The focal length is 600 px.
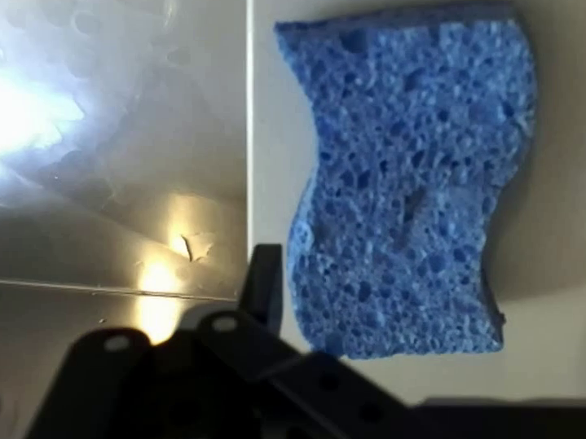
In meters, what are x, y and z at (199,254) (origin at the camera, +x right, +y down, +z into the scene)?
(-0.064, 0.024, 0.416)

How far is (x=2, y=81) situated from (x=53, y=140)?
44mm

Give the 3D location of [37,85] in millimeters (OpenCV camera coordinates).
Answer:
(-153, -81, 367)

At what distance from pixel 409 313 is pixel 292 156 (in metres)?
0.061

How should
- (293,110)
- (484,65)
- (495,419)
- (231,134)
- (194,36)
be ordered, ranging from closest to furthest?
(495,419) → (484,65) → (293,110) → (194,36) → (231,134)

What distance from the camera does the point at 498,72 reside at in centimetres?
14.8

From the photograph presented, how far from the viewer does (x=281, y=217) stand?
19.6cm

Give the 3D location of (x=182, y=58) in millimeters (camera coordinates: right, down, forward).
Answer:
(-63, -94, 348)

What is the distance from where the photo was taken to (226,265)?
16.51 inches

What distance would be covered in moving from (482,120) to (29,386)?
32.9 centimetres

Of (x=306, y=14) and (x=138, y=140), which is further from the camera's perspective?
(x=138, y=140)

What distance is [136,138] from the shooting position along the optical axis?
37.8 centimetres

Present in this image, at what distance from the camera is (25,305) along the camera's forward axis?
429mm

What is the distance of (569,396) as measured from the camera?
227 millimetres

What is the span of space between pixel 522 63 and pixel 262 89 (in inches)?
2.87

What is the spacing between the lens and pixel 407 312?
0.613 feet

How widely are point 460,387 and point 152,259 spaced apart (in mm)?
255

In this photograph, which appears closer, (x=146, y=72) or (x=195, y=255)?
(x=146, y=72)

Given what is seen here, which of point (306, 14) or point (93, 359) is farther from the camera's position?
point (306, 14)

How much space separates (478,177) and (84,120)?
0.925 ft

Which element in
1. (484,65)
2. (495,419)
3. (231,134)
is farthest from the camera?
(231,134)

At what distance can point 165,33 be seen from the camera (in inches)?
13.46

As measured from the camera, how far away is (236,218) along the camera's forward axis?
399mm
